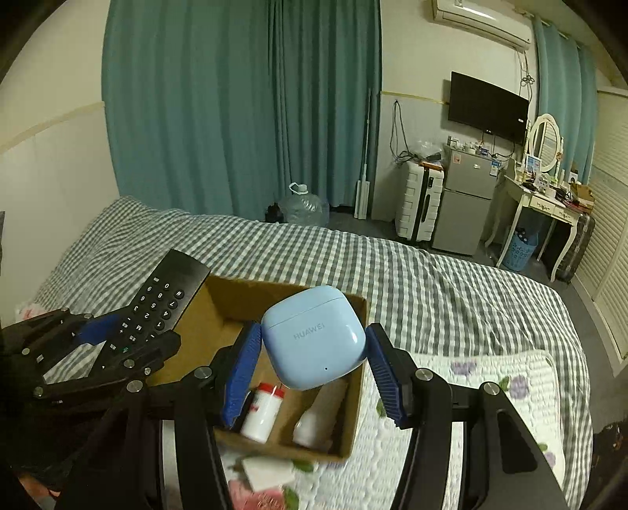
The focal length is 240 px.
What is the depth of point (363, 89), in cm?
161.8
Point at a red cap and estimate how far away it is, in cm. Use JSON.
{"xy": [270, 390], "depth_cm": 26.6}
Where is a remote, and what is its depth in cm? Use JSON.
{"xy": [157, 310], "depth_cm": 14.2}
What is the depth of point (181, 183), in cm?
114.1
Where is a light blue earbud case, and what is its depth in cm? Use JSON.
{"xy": [314, 337], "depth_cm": 10.9}
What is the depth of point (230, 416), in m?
0.061
